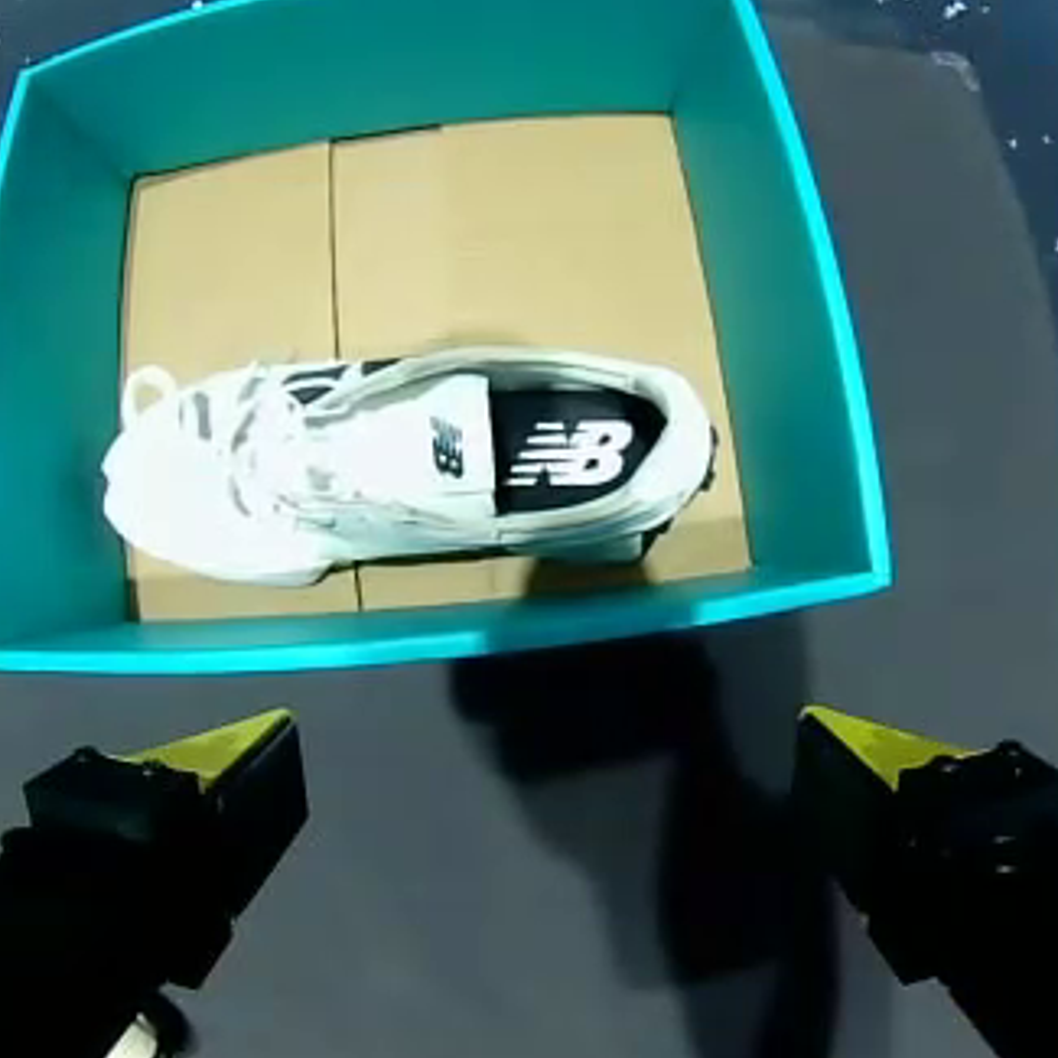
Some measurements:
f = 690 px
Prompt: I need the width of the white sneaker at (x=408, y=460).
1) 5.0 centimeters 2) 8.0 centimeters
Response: 2) 8.0 centimeters

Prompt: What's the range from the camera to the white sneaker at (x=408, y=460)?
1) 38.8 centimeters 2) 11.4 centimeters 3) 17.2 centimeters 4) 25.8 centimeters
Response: 4) 25.8 centimeters

